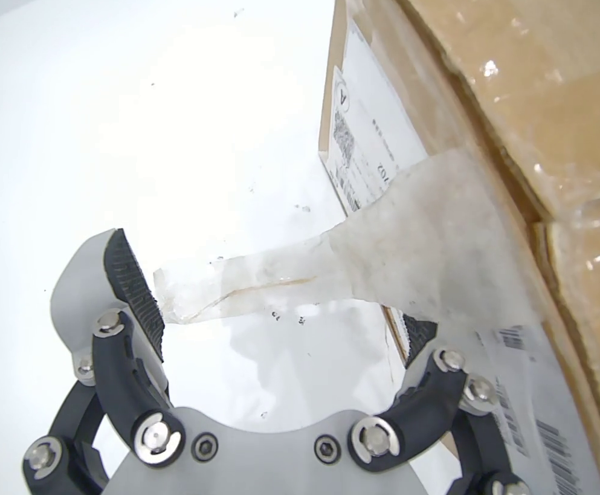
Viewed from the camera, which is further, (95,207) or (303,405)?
(95,207)

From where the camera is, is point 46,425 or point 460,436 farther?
point 46,425

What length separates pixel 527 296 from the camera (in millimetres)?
80

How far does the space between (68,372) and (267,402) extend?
17.3cm

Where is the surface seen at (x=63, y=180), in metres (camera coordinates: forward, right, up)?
(0.250, -0.230, 0.066)

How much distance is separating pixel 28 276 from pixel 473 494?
13.29 inches

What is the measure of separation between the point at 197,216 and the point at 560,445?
244mm

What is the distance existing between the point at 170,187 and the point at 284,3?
0.222 metres

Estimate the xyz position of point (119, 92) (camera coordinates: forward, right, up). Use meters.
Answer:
(0.266, -0.182, 0.159)

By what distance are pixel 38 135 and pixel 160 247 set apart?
19.0 centimetres

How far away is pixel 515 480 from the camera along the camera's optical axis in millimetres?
68

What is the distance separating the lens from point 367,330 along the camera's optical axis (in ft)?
0.751

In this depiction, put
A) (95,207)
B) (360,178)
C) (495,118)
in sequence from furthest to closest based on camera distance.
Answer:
1. (95,207)
2. (360,178)
3. (495,118)

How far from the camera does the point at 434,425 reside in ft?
0.227

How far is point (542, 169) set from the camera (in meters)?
0.076

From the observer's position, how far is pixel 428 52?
0.282 ft

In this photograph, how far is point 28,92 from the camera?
26.6cm

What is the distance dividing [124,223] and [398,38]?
24.5cm

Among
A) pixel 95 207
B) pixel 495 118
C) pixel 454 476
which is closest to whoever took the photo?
pixel 495 118

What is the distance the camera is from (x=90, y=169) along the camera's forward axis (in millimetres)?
252

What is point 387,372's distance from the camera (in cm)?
22.4

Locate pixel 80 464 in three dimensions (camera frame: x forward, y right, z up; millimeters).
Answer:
(60, -52, -53)

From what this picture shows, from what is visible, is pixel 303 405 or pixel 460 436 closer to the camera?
pixel 460 436
